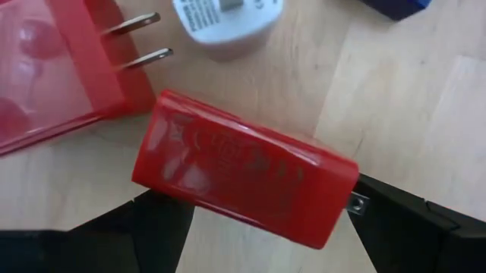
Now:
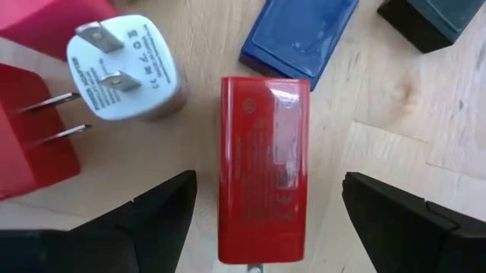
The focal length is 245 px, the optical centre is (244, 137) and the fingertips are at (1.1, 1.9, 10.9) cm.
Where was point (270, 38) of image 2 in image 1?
out of view
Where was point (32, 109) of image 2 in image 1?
[114, 31]
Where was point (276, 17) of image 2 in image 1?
out of view
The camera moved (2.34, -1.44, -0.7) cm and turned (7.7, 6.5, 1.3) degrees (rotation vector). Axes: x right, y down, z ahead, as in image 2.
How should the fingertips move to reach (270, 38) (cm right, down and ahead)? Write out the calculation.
Same point in image 1: out of view, so can't triangulate
Depth by eye ≈ 9.8 cm
Right of the camera = (x − centre x) × depth / focal length = (270 − 244) × 9.8 / 245 = 1.0 cm
Down from the camera = (y − centre y) × depth / focal length = (38 − 137) × 9.8 / 245 = -4.0 cm
From the fingertips = (right, down, depth) − fingertips = (1.0, -4.0, 9.8) − (1.1, 1.9, 10.9) = (-0.1, -5.9, -1.1) cm
If I closed now, would that point be between the fingertips? no
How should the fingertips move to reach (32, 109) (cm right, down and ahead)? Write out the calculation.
Same point in image 1: (114, 31)
Lens distortion: small
With the camera's turn undone = (114, 31) rotated by (-7.7, -6.5, -1.3) degrees = (81, 66)
Shift in x = 81 − 32 = 49 px
Pixels from centre = 81 − 244 = -163 px
Depth = (focal length × move right − pixels from centre × move ahead) / shift = (245 × 2.34 − (-163) × (-0.7)) / 49 = (573.3 − 114.1) / 49 = 459.2 / 49 = 9.4 cm
Right of the camera = (x − centre x) × depth / focal length = (32 − 244) × 9.4 / 245 = -8.1 cm
Down from the camera = (y − centre y) × depth / focal length = (109 − 137) × 9.4 / 245 = -1.1 cm
From the fingertips = (right, down, depth) − fingertips = (-8.1, -1.1, 9.4) − (1.1, 1.9, 10.9) = (-9.2, -3.0, -1.5) cm
If I closed now, would that point be between the fingertips? no
